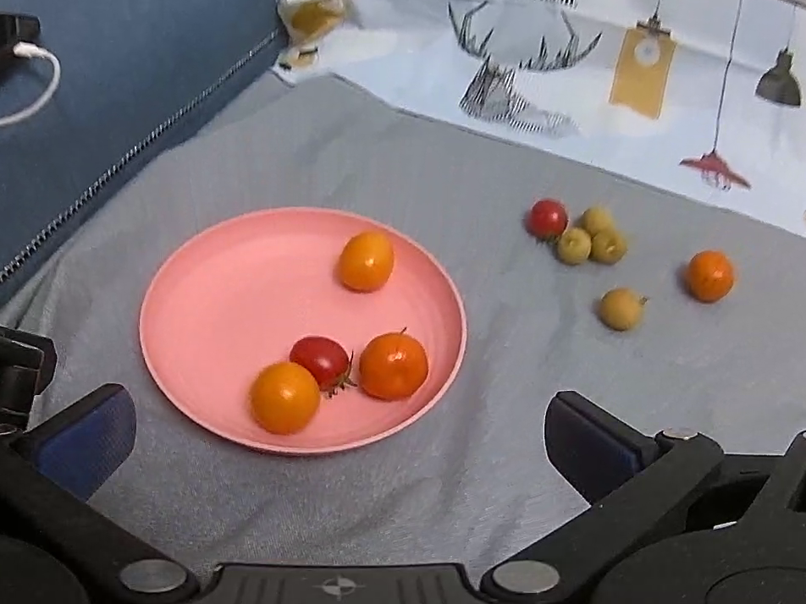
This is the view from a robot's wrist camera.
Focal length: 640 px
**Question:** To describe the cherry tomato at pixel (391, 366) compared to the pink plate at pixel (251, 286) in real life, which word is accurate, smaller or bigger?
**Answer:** smaller

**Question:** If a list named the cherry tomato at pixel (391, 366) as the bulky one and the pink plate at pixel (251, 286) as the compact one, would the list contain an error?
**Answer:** yes

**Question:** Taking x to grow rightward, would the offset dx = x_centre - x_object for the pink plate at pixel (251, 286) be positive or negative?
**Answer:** positive

